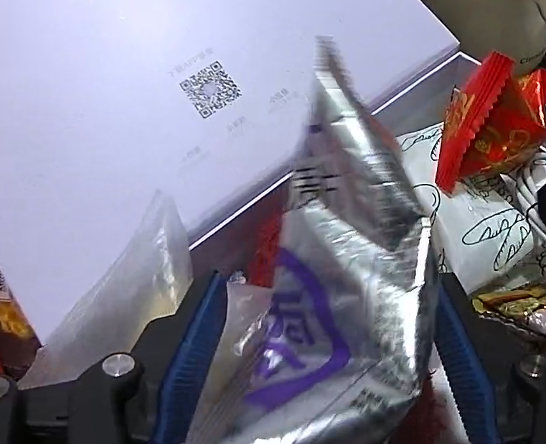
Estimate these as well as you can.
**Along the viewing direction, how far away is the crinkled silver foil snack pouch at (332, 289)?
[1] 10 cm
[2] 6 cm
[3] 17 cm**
1

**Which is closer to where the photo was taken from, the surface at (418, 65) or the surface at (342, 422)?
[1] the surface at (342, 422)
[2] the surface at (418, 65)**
1

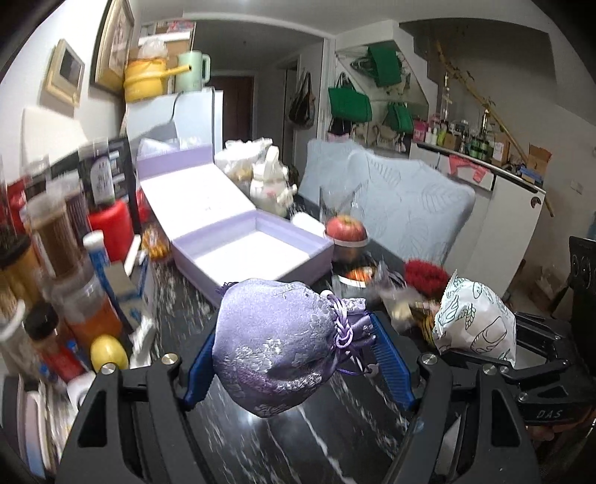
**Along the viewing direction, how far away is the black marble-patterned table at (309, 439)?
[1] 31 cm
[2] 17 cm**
2

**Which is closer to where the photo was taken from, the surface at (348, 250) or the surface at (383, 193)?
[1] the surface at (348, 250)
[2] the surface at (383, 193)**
1

